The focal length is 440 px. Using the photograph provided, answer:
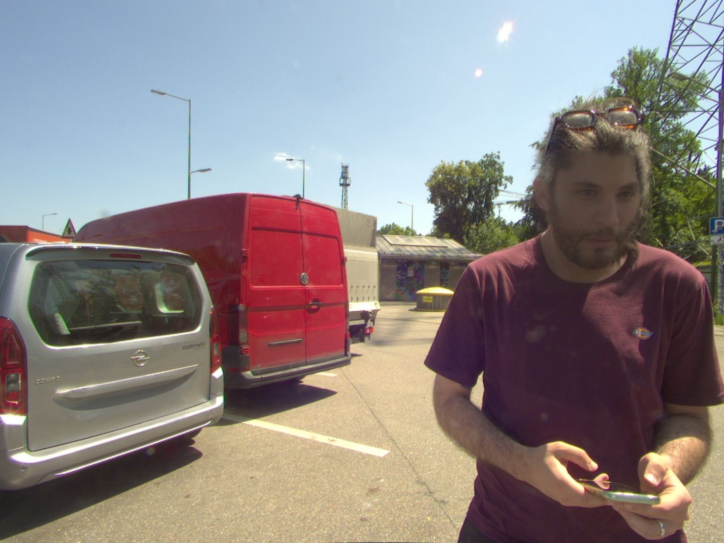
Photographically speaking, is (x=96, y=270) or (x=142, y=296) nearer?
(x=96, y=270)

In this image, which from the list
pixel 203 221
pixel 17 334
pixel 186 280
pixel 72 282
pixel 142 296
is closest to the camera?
pixel 17 334

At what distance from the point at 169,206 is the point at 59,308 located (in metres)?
3.06

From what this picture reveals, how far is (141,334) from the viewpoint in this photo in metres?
3.33

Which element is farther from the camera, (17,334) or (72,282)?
(72,282)

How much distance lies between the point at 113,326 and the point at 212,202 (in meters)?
2.47

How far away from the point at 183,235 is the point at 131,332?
2578mm

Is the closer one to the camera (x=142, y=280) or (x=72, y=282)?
(x=72, y=282)

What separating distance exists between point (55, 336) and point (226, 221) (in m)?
2.48

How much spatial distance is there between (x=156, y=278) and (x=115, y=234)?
148 inches

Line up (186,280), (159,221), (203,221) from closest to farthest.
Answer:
(186,280)
(203,221)
(159,221)

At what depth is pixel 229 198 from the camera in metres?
5.21

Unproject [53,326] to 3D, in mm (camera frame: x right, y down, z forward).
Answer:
(-2127, 358, 2989)

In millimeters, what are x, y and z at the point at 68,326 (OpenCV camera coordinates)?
(-2174, 384, 3200)

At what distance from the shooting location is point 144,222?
6275 millimetres

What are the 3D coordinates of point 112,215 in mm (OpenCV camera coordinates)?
(-4019, -832, 6950)

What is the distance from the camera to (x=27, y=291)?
2821mm

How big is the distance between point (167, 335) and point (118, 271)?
23.6 inches

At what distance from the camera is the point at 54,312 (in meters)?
3.04

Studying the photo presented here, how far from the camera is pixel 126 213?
6690mm

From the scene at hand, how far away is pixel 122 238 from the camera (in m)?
6.56

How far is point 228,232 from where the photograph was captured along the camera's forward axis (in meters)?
5.09

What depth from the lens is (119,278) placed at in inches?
132
